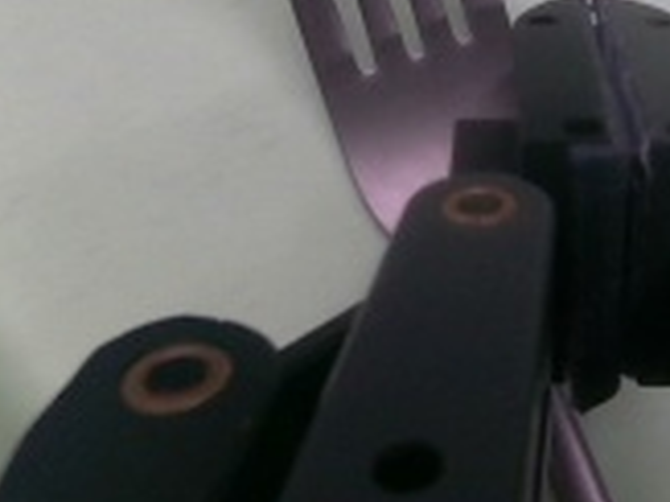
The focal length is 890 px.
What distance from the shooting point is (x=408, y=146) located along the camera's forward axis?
102 mm

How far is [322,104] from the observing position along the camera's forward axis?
0.343 ft

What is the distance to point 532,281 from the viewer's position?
2.64 inches

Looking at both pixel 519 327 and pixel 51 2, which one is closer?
pixel 519 327

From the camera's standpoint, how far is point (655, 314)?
8.2 cm

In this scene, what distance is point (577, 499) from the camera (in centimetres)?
9.1

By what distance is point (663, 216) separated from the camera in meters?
0.08

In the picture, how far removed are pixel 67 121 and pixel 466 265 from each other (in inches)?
2.22

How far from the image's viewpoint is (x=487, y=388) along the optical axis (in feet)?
0.19

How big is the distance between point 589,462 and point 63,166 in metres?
0.07

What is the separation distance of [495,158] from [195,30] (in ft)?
0.13

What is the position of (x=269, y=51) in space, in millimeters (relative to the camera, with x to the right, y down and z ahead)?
(-7, -23, 105)

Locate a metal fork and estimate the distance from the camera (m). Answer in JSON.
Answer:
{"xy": [367, 18], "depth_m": 0.104}

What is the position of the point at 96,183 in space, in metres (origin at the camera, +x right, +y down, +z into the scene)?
(-0.026, -0.008, 0.107)

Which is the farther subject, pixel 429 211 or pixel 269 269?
pixel 269 269

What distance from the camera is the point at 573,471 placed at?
0.300ft

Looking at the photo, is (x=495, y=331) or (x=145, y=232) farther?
(x=145, y=232)
